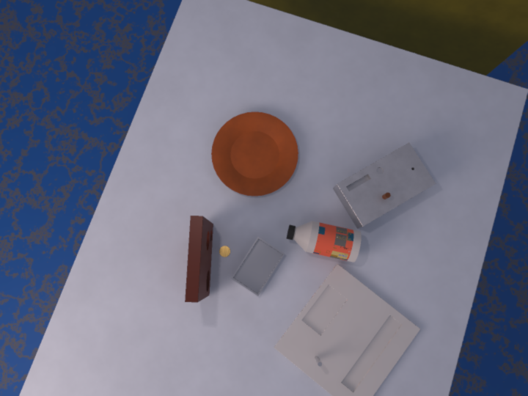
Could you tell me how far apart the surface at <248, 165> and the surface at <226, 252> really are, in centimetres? 19.5
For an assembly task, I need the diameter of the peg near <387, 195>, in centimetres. 1.1
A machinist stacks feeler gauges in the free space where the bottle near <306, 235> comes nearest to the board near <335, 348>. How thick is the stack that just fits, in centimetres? 1.6
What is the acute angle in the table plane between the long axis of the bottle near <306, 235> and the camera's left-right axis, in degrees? 12
